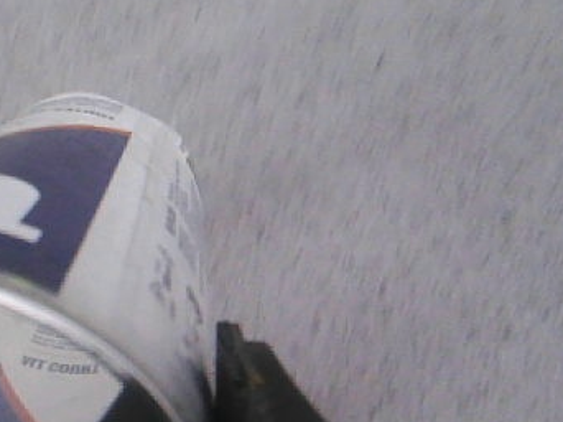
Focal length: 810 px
What depth does the camera see the spot at pixel x=249, y=282 at?
33.9cm
What depth does the camera see the spot at pixel x=381, y=185 at?
36.5cm
What depth does the camera see the spot at pixel x=479, y=371 at?
34.0cm
What depth does the camera see the spot at pixel x=544, y=353 at?
34.7cm
What depth does the camera see the spot at pixel x=10, y=419 at?
16.3cm
What depth does the camera see the spot at pixel x=122, y=79 at?
36.4cm
Could you estimate how far the spot at pixel x=176, y=302 is from the camera?
11.9cm
